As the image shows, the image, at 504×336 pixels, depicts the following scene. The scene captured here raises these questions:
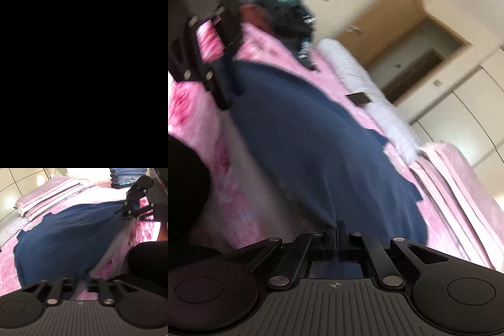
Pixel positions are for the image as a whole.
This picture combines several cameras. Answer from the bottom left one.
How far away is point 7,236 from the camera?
0.639 metres

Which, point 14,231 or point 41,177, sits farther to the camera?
point 41,177

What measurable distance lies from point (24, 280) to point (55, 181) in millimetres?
1084

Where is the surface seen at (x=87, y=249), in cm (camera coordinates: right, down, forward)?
(0.7, -0.6, 21.5)

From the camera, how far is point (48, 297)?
2.52 inches

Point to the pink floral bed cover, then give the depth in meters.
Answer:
[2, 273], 0.293 meters

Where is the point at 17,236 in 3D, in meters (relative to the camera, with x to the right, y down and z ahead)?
(-0.474, -0.110, 0.567)

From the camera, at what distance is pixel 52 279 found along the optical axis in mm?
182

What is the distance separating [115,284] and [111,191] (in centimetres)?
78.6

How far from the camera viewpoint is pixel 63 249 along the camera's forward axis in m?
0.241

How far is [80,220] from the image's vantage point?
0.325 m

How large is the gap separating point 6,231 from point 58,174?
1773 millimetres

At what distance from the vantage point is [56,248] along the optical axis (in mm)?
253

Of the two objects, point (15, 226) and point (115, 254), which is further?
point (15, 226)

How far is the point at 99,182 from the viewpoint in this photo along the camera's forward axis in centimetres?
109.6

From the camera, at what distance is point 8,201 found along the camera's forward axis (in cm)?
125.7

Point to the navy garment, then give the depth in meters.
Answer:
(61, 240), 0.274 meters

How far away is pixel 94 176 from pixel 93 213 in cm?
126.5

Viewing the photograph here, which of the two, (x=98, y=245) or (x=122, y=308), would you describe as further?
(x=98, y=245)
